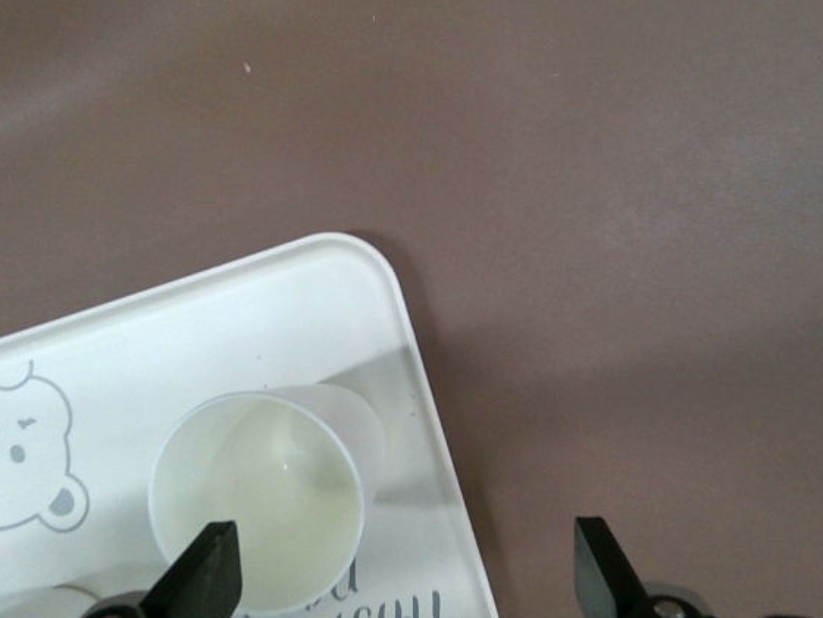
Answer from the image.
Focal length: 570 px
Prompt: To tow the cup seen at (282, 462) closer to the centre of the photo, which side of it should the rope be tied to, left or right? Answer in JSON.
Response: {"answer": "right"}

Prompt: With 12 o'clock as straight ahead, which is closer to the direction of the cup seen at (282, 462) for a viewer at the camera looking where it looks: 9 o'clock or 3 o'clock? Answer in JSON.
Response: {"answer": "9 o'clock"}

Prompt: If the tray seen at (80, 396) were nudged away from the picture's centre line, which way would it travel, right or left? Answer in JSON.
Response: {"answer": "left"}

